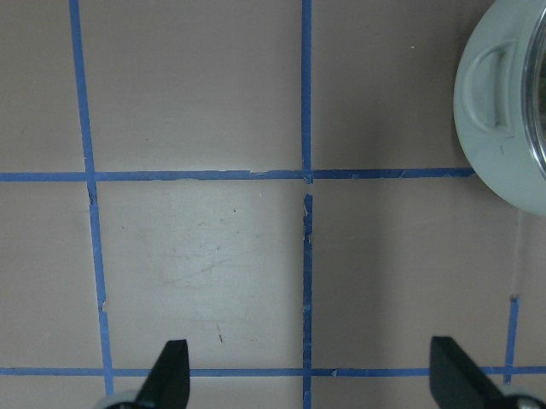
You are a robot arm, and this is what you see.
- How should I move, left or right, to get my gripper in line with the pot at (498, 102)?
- right
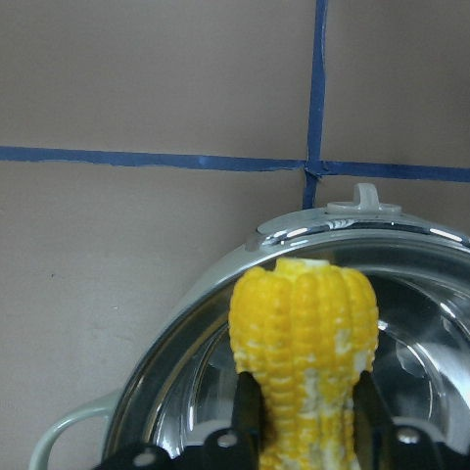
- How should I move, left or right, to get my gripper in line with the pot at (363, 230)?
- right
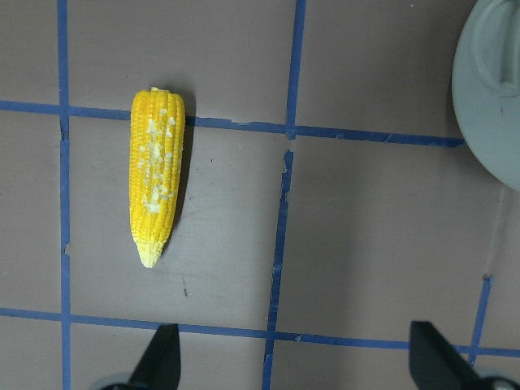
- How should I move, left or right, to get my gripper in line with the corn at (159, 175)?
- left
